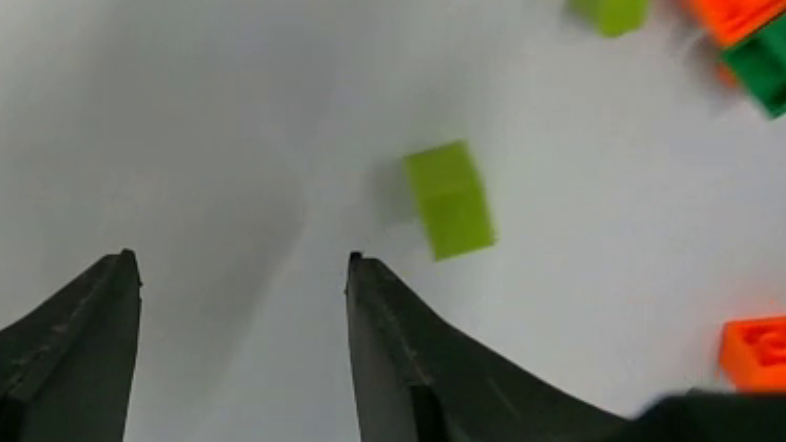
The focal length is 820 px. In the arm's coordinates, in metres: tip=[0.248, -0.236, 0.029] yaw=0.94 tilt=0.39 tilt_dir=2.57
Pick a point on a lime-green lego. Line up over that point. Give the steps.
Lime-green lego: pixel (443, 176)
Going straight down, the gripper lands at: (246, 207)
Gap right in the picture ~ 0.039 m
Gap up in the picture ~ 0.010 m
Picture right, in the arm's axes = (cos(yaw), sin(yaw)) = (cos(0.94), sin(0.94)) = (0.590, 0.808)
Picture up, in the arm's axes = (-sin(yaw), cos(yaw)) = (-0.808, 0.590)
Move = gap right * picture right + gap up * picture up = 0.039 * (0.590, 0.808) + 0.010 * (-0.808, 0.590) = (0.015, 0.037) m
New position = tip + move = (0.248, -0.236) + (0.015, 0.037) = (0.263, -0.199) m
Length of the move = sqrt(0.015**2 + 0.037**2) = 0.040 m
Lined up already (within 0.02 m)? 0.040 >= 0.02, so no
